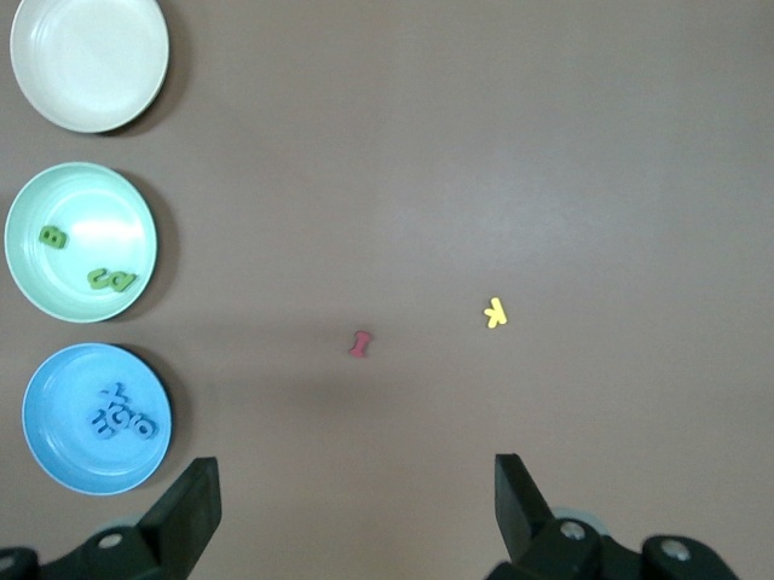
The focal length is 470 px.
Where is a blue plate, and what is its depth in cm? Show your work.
Position in the image: (94, 410)
Opposite edges: (96, 343), (96, 494)
Size in pixels = 494 - 343 = 151 px
Physical size ≈ 19.9 cm
Distance = focal length × physical size / size in pixels = 470 × 19.9 / 151 = 61.9 cm
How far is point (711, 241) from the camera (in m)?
0.54
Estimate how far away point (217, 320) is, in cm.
59.8
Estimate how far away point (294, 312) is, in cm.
58.9
